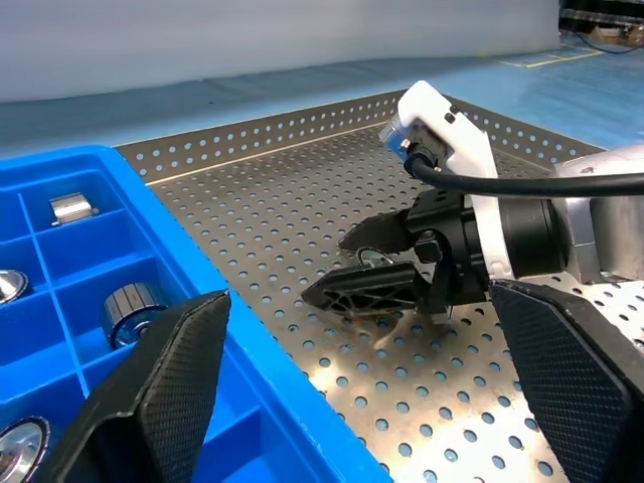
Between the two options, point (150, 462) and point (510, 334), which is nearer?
point (150, 462)

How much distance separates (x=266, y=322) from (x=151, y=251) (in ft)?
0.263

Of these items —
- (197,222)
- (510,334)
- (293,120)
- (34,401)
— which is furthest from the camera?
(293,120)

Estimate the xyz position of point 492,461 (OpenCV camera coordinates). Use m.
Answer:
(0.085, 0.105, 0.192)

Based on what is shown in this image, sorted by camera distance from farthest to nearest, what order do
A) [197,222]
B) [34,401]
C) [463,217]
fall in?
[197,222], [463,217], [34,401]

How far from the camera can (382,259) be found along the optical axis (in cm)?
26.4

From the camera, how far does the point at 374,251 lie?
0.264 meters

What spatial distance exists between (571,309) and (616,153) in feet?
0.432

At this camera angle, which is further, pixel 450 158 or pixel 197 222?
pixel 197 222

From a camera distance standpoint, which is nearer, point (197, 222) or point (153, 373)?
point (153, 373)

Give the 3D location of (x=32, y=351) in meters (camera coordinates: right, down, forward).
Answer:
(-0.150, 0.054, 0.204)

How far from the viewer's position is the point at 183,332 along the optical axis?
76mm

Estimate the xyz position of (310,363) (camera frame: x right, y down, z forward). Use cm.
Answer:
(-0.5, 6.6, 22.5)

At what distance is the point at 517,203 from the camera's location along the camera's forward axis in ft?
0.616

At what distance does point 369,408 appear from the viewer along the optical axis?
0.208 meters

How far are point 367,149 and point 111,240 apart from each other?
304mm

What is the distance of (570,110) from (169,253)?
67.2 centimetres

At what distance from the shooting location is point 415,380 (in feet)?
0.727

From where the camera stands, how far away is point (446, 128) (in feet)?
0.595

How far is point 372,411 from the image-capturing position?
206 millimetres

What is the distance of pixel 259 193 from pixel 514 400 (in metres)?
0.262

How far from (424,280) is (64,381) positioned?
0.569 feet

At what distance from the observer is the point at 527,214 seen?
18.5cm
